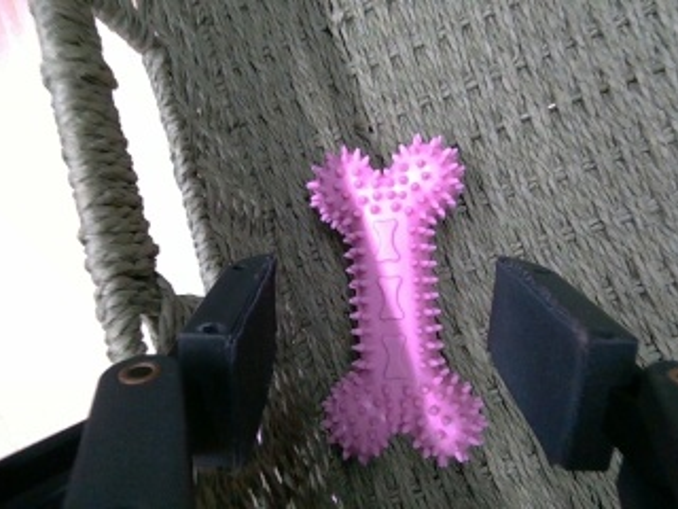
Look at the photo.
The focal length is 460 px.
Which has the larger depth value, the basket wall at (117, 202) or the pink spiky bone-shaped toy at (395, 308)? the pink spiky bone-shaped toy
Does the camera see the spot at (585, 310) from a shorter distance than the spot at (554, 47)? yes
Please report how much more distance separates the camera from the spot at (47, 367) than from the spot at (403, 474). 4.5 centimetres
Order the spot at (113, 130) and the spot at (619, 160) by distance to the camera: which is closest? the spot at (113, 130)
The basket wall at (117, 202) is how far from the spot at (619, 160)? 18.0 centimetres
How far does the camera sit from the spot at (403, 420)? 16.4 centimetres
